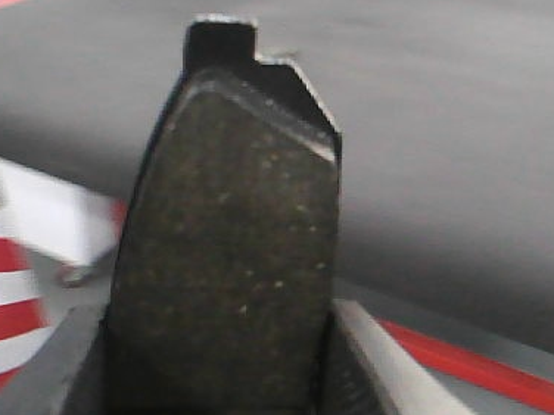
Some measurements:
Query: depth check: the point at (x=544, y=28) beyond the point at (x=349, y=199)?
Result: Yep
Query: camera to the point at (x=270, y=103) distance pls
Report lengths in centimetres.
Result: Around 11.7 centimetres
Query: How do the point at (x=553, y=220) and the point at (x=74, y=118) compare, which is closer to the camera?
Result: The point at (x=553, y=220)
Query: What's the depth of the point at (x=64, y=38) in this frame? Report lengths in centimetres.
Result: Around 101.7 centimetres
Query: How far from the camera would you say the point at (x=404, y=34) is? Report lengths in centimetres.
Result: Around 107.1 centimetres
